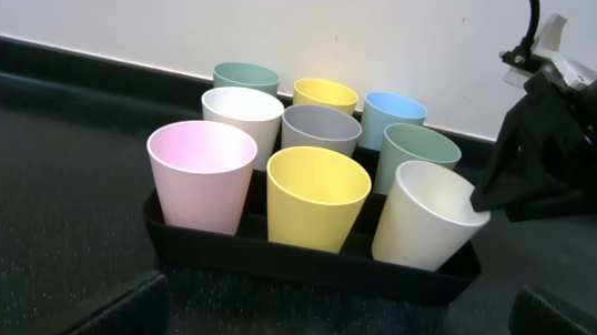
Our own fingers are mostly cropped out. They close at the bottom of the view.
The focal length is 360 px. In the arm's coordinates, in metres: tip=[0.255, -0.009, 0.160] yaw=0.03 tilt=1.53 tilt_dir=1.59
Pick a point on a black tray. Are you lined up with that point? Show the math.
Black tray: at (274, 262)
Where the gripper would land if lowered straight down: below the picture
Error right in the picture ≈ -0.022 m
Error up in the picture ≈ 0.139 m
Picture right, in the arm's axes = (cos(yaw), sin(yaw)) = (cos(0.03), sin(0.03)) = (1.000, 0.030)
Picture up, in the arm's axes = (-sin(yaw), cos(yaw)) = (-0.030, 1.000)
Move = error right × picture right + error up × picture up = -0.022 × (1.000, 0.030) + 0.139 × (-0.030, 1.000) = (-0.026, 0.138) m
Goal = tip + move = (0.255, -0.009) + (-0.026, 0.138) = (0.229, 0.129) m
Distance to move = √((-0.026)² + 0.138²) = 0.140 m
Lined up (within 0.02 m)? 0.140 ≥ 0.02, so no
